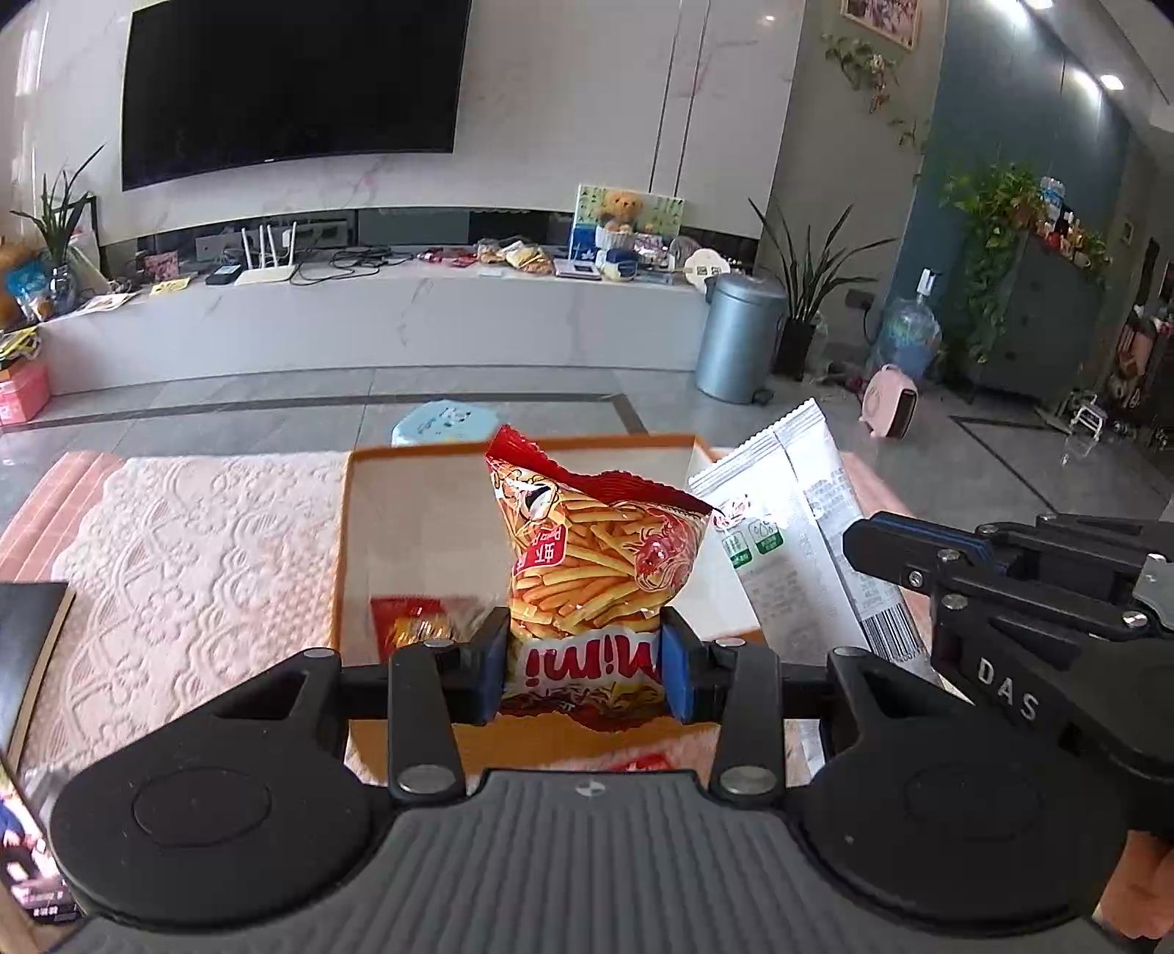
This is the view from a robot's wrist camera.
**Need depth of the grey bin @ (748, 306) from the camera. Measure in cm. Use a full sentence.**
The distance between the lens and the grey bin @ (748, 306) is 161.9 centimetres.

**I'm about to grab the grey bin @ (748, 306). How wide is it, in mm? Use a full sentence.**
To fit around the grey bin @ (748, 306), the fingers should spread 242 millimetres.

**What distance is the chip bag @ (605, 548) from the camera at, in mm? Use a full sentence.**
The estimated depth of the chip bag @ (605, 548) from the camera is 146 millimetres.

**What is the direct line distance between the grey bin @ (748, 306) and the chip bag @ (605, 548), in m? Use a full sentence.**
The 3D distance between the grey bin @ (748, 306) and the chip bag @ (605, 548) comes to 1.665 metres.

